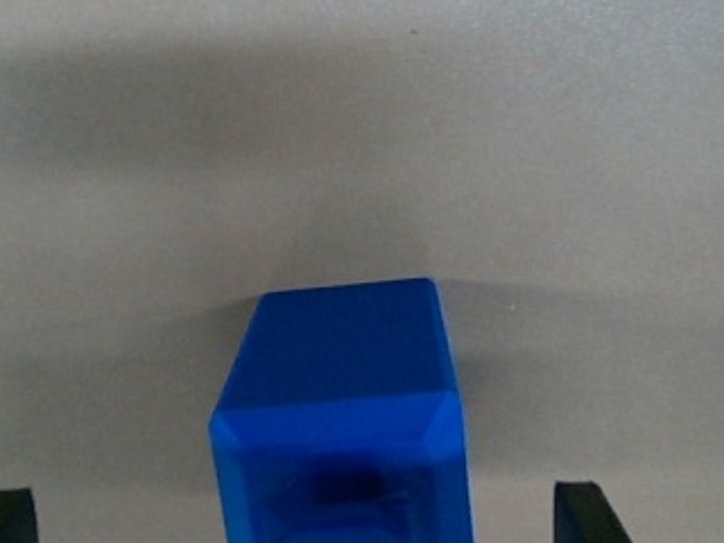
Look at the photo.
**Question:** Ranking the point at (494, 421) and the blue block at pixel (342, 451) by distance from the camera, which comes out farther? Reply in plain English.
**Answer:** Of the two, the point at (494, 421) and the blue block at pixel (342, 451), the farther is the point at (494, 421).

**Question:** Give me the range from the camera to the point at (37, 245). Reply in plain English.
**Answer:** The estimated depth of the point at (37, 245) from the camera is 22.4 cm.

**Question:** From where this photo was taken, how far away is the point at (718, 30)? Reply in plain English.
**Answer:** The z-distance from the camera to the point at (718, 30) is 20.4 cm.

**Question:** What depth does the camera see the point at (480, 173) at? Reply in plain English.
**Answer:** The distance from the camera to the point at (480, 173) is 21.6 cm.

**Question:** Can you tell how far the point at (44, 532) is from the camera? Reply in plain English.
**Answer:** From where the picture was taken, the point at (44, 532) is about 25.0 cm away.

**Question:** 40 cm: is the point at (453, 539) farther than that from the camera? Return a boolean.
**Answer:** False

